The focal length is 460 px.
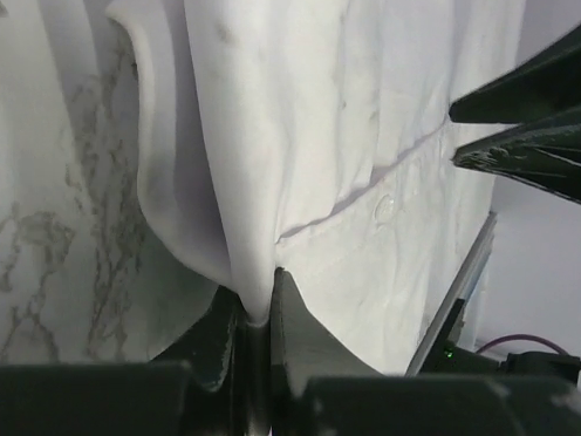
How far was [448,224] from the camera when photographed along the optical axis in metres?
0.451

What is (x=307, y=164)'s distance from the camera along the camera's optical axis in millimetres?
173

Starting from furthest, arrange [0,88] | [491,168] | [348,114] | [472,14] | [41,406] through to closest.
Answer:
1. [472,14]
2. [491,168]
3. [348,114]
4. [0,88]
5. [41,406]

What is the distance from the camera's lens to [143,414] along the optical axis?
31 mm

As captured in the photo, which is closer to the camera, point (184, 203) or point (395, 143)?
point (184, 203)

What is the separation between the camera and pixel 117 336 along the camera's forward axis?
12.2 cm

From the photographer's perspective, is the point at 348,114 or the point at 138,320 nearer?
the point at 138,320

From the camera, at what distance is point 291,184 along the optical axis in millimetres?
163

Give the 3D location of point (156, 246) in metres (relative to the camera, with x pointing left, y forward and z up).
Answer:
(0.038, 0.127, -0.008)

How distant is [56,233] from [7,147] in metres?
0.022

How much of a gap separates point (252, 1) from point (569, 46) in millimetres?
204

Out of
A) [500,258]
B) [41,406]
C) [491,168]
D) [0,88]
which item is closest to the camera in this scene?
[41,406]

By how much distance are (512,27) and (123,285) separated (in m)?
0.533

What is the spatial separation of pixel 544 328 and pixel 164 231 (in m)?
0.852

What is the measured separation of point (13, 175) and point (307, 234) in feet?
0.390

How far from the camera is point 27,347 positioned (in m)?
0.099

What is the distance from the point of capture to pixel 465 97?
10.82 inches

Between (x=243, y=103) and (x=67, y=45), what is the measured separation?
0.147 feet

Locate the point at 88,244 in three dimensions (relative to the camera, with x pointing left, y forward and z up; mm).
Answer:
(49, 108, -6)

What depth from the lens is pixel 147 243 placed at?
124mm

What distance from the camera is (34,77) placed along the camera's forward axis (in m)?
0.088

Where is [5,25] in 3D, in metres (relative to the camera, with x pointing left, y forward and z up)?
(0.053, 0.082, 0.036)

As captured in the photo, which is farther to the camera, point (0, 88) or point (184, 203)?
point (184, 203)
